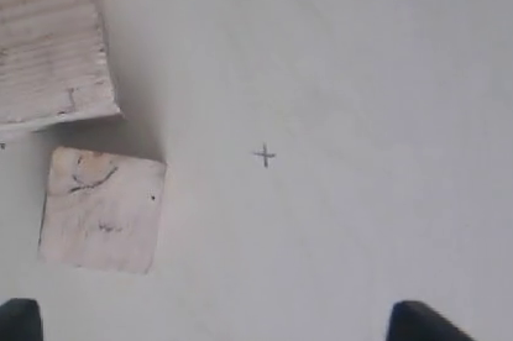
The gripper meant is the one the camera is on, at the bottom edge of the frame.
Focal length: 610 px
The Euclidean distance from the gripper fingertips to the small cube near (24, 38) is 12.2 centimeters.
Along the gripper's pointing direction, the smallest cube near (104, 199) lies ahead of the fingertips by 8.7 centimeters.
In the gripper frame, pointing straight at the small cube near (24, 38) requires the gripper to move up.
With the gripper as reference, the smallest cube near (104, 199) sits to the left.
